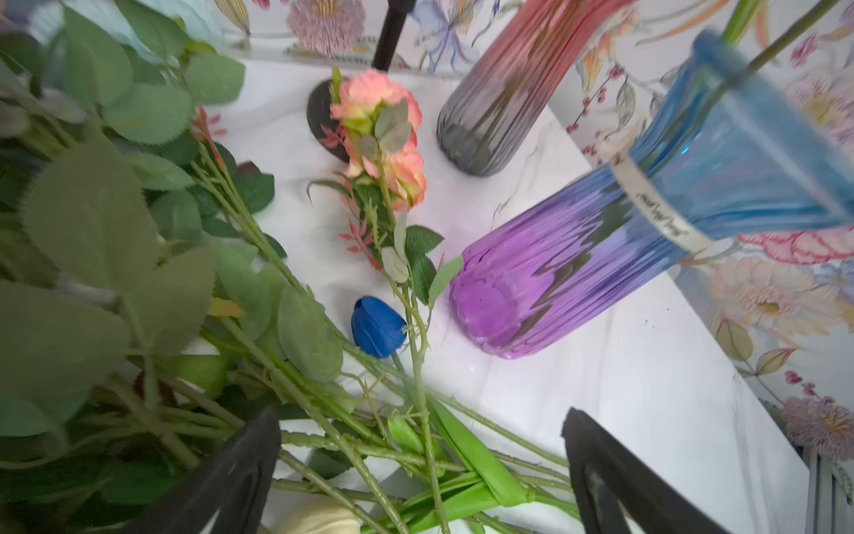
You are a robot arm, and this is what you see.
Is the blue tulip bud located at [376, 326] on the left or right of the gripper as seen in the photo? left
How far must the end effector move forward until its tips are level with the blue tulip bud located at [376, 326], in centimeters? 9.9
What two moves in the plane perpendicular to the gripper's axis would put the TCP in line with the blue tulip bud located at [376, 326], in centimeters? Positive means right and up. -3.2, -4.0
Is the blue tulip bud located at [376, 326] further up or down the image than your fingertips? up
